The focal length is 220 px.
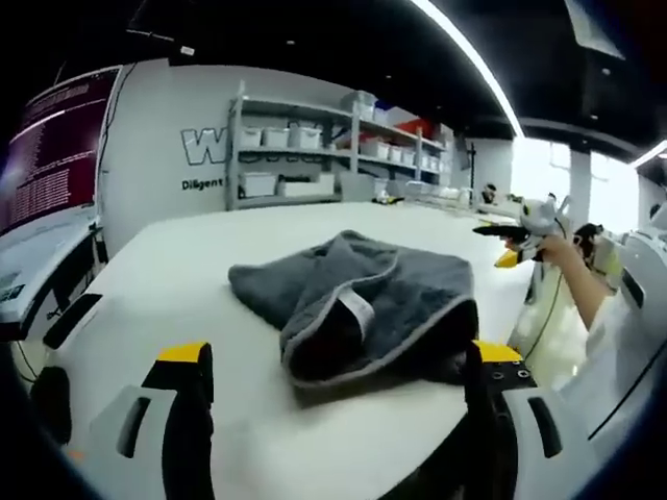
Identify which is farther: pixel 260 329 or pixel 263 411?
pixel 260 329

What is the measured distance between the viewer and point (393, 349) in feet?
0.522

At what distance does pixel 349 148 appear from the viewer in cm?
338.7

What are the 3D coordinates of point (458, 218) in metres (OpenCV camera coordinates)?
(0.678, -0.180, 1.117)

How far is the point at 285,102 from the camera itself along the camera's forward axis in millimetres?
2059

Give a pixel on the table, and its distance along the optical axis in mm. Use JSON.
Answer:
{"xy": [156, 282], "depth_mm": 286}

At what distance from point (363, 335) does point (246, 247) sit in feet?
1.315

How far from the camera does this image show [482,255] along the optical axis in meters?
0.492

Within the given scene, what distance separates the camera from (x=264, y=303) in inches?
9.55

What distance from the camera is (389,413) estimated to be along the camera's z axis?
0.423 feet

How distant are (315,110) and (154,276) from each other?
2796 mm

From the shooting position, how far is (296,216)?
928 mm

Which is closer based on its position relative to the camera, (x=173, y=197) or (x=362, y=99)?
(x=173, y=197)

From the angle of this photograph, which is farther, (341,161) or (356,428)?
(341,161)

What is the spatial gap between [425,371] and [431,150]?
5605 mm

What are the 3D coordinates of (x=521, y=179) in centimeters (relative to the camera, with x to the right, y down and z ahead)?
(476.7, -182.8, 406.1)

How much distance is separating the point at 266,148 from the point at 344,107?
5.417 ft

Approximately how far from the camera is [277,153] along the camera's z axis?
9.077 ft

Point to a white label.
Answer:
[356, 309]
